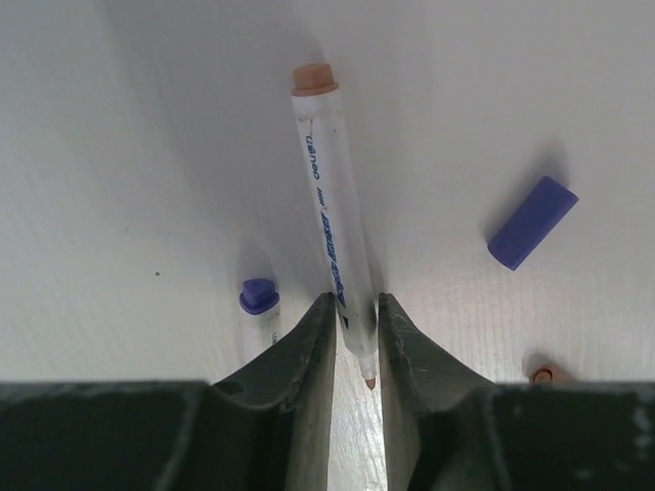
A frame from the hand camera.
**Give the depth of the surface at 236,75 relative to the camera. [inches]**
About 4.7 inches.

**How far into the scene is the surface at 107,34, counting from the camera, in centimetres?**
About 11.5 centimetres.

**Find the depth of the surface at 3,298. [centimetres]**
About 14.8 centimetres.

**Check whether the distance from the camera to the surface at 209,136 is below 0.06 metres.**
No.

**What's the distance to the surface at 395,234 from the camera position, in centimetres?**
About 14.0 centimetres.

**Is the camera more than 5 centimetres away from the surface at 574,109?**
Yes.

